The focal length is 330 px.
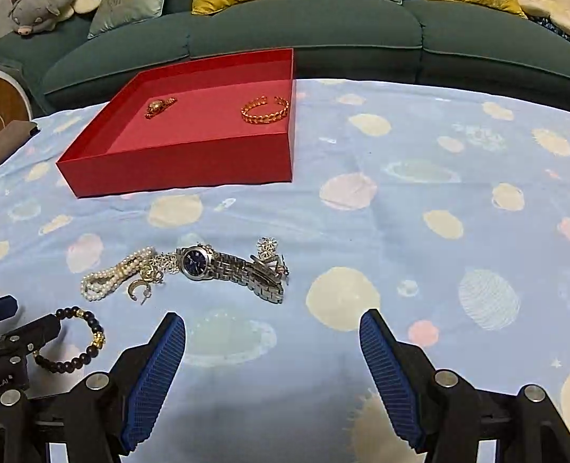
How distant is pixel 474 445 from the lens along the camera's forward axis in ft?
0.166

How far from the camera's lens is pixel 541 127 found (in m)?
0.320

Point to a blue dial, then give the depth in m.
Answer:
(195, 263), 0.223 m

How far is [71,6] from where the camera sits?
98.8 centimetres

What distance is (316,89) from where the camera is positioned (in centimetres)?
39.9

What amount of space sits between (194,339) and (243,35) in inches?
35.35

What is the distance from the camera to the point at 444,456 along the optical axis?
50 millimetres

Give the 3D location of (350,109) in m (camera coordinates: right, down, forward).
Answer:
(0.078, -0.142, 0.357)

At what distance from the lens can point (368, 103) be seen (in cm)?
36.4

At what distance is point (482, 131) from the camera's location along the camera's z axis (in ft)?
1.030

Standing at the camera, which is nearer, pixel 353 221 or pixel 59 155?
pixel 353 221

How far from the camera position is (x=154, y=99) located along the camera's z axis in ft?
1.458

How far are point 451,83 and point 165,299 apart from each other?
38.97 inches

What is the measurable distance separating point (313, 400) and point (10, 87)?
4.720 ft

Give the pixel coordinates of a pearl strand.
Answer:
(110, 276)

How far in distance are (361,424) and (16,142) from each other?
0.668m

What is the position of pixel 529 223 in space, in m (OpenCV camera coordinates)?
(0.210, -0.006, 0.222)

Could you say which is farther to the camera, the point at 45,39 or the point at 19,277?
the point at 45,39

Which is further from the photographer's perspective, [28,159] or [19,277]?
[28,159]
